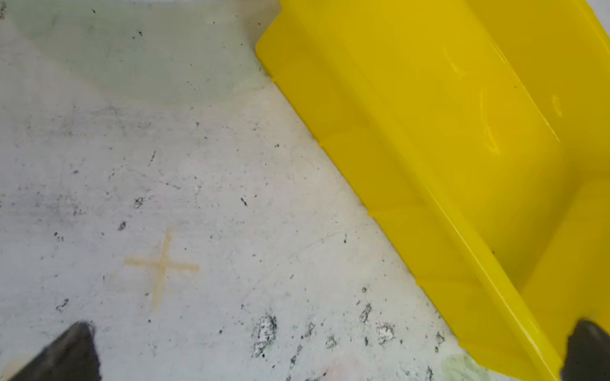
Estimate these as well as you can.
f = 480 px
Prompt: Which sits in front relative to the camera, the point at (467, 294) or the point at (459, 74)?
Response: the point at (467, 294)

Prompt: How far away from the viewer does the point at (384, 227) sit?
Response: 27.6 centimeters

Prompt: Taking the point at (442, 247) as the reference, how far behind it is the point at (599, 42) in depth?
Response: 3.8 centimeters

